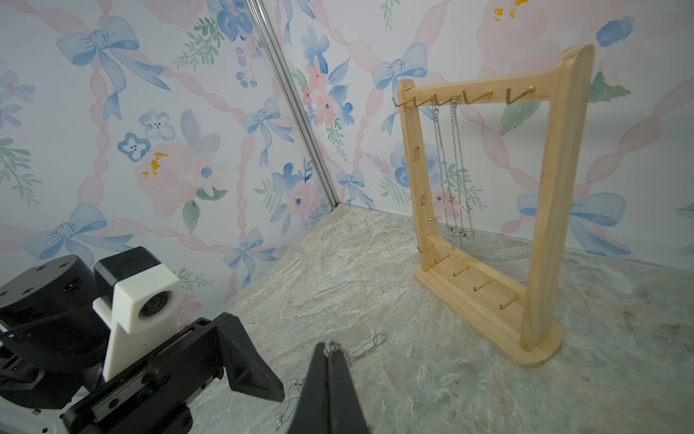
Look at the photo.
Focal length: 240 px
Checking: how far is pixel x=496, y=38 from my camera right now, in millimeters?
398 millimeters

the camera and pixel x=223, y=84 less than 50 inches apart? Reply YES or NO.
YES

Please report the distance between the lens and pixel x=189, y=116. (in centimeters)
66.5 centimeters

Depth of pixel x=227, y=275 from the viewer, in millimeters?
801 millimeters

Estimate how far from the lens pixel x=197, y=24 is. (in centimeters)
64.6 centimeters

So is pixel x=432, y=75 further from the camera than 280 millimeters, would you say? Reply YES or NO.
YES

